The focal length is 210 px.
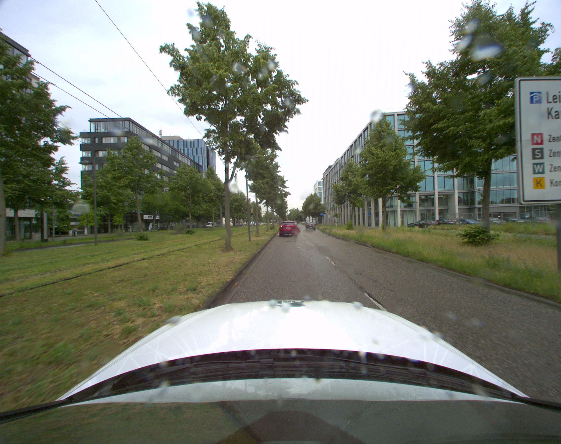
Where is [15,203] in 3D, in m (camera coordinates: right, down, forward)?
(-25.63, -1.59, 19.99)

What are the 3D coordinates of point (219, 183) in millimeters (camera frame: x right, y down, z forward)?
(-11936, -6711, 38721)

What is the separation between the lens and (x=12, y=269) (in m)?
7.19

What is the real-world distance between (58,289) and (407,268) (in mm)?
9220

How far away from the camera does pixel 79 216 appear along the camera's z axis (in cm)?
4084

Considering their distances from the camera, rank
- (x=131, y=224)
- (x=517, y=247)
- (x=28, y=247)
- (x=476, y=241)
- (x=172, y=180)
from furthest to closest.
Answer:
(x=131, y=224)
(x=172, y=180)
(x=28, y=247)
(x=476, y=241)
(x=517, y=247)

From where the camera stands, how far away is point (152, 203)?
126ft

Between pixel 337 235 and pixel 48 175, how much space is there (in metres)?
29.9

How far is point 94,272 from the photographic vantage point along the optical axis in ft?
20.5

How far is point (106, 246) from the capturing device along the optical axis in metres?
14.4

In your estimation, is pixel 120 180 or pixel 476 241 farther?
pixel 120 180

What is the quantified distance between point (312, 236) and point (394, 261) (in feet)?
47.3

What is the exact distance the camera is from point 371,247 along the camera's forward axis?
463 inches

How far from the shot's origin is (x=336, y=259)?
8.39 meters

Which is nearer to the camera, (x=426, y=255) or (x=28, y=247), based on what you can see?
(x=426, y=255)

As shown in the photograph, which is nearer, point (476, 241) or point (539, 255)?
point (539, 255)

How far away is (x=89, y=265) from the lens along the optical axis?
7491 millimetres

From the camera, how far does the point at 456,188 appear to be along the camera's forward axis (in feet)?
145

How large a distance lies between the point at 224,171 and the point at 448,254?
31.8 ft

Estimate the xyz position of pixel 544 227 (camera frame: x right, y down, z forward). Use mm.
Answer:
(19128, 519, 15427)

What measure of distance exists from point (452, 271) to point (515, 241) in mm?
8189

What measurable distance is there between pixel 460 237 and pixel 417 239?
7.26 ft

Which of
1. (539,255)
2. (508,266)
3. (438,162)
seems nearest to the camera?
(508,266)
